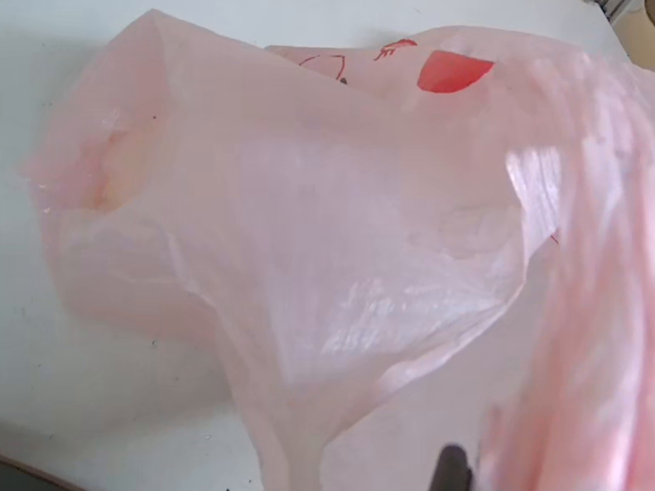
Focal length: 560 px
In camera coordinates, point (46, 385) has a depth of 31.6 cm.
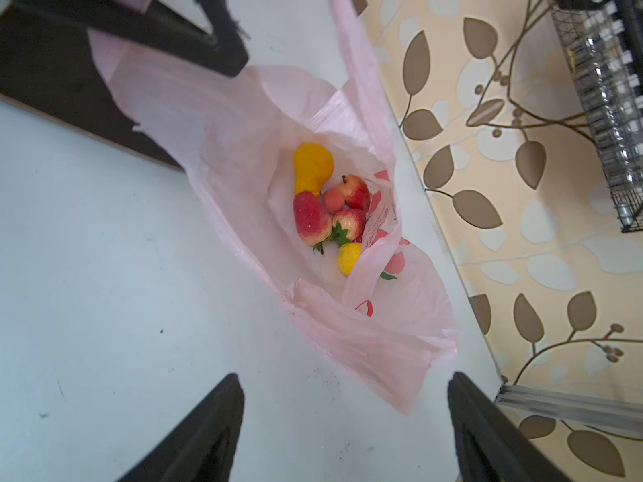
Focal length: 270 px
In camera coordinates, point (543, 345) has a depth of 55.5 cm.
